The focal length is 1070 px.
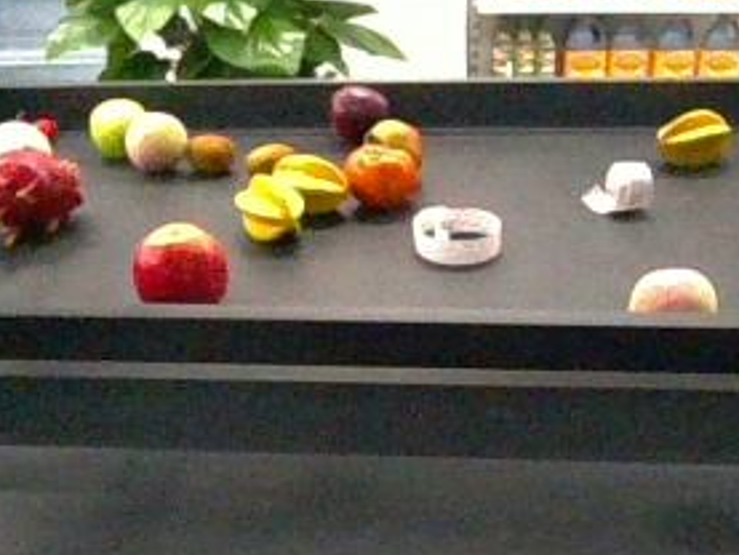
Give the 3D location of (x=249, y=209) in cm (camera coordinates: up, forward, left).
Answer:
(7.7, 124.2, 13.8)

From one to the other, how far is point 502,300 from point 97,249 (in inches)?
18.61

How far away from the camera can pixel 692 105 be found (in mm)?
1560

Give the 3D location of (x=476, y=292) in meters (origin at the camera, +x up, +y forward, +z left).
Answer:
(-0.016, 1.108, -0.111)

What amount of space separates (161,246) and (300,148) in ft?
1.61

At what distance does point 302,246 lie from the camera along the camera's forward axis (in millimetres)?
1225

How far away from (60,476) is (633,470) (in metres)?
0.46

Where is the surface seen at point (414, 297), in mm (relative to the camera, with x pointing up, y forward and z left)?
(-22, 1107, -47)

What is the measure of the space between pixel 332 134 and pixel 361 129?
0.242 ft

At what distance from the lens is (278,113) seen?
1.61m

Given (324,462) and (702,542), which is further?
(324,462)

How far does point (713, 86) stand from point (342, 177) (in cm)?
60.3

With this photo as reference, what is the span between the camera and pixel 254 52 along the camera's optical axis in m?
2.24

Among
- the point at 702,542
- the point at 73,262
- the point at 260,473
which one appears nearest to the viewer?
the point at 702,542

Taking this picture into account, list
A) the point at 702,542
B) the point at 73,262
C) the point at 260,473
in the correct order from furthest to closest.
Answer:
the point at 73,262 → the point at 260,473 → the point at 702,542

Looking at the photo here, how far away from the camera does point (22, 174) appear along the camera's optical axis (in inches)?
49.17

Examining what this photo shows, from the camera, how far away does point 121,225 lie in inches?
50.93

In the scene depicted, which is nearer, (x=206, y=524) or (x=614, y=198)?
(x=206, y=524)

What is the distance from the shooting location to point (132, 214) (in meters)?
1.33

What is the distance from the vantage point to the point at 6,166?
1.25 m

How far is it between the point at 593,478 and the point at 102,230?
0.71m

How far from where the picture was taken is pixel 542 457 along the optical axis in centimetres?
84.3

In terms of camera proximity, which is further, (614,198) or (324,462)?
(614,198)
